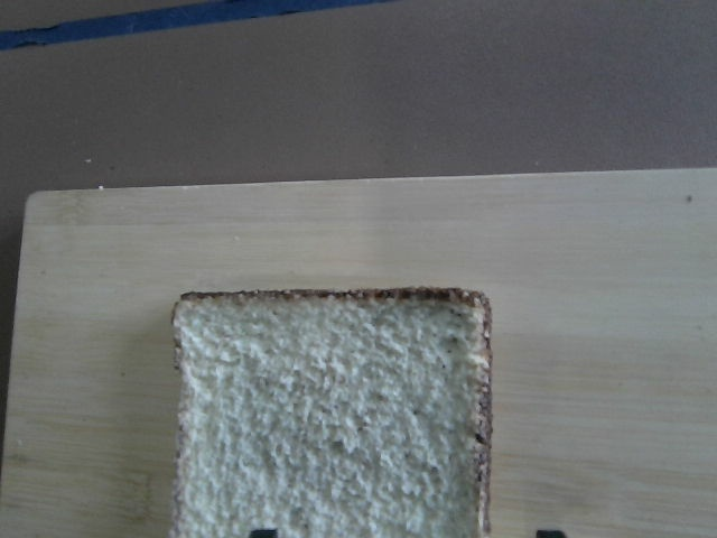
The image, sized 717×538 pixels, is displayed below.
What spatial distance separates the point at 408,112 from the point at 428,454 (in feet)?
0.413

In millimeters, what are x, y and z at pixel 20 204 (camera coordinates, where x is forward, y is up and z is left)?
(238, 29, 156)

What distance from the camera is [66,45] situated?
0.246 meters

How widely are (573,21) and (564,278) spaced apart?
9.8 centimetres

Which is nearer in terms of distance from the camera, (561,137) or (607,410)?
(607,410)

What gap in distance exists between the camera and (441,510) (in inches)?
6.39

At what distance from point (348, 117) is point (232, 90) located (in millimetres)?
54

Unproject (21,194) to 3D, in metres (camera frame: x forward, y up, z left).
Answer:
(0.238, 0.034, 0.156)

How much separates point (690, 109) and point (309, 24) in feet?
0.489

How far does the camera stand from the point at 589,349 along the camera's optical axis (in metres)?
0.169

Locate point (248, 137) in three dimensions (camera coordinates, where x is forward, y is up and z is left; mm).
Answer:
(216, 54, 47)

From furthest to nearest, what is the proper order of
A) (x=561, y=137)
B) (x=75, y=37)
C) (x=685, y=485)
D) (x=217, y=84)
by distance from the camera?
(x=75, y=37) > (x=217, y=84) > (x=561, y=137) > (x=685, y=485)

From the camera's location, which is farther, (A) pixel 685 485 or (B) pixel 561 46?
(B) pixel 561 46

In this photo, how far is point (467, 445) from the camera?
16.1 cm

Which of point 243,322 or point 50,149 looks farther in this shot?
point 50,149

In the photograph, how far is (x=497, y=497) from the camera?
0.169 meters

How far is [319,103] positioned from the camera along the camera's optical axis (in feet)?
0.694

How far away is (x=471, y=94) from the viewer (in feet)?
0.650

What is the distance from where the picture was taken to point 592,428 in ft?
0.543

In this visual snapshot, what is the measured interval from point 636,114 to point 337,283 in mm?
123

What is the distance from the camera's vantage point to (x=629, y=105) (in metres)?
0.185

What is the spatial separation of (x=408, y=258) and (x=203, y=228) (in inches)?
3.27

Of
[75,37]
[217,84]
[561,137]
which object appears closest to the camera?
[561,137]
